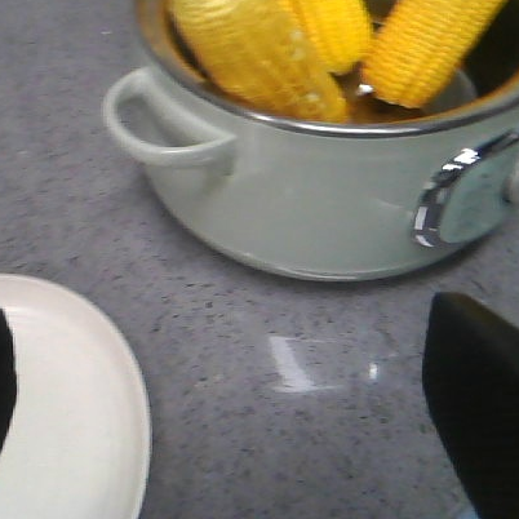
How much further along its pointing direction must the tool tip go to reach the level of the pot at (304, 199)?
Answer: about 17.7cm
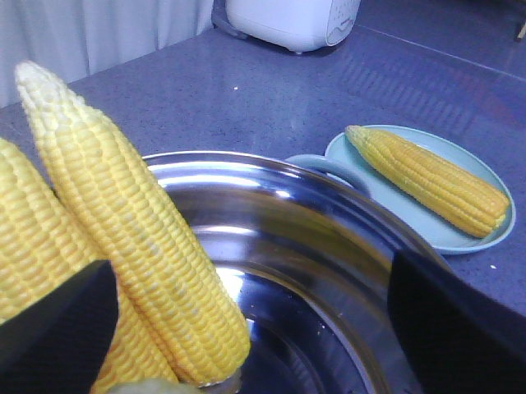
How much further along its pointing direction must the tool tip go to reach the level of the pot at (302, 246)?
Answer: about 12.3cm
